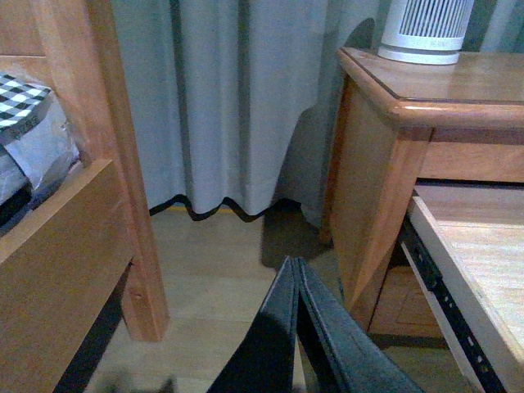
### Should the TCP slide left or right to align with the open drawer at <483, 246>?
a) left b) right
b) right

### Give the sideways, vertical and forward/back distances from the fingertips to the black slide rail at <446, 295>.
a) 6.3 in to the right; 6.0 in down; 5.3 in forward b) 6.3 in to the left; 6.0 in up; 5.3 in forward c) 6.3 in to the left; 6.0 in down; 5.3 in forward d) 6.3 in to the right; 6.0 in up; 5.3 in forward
a) 6.3 in to the right; 6.0 in down; 5.3 in forward

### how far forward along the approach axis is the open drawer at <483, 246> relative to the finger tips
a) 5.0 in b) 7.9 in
b) 7.9 in

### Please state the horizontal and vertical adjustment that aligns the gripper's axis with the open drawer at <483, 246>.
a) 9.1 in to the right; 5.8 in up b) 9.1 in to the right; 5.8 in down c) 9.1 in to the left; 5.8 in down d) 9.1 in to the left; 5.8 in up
b) 9.1 in to the right; 5.8 in down

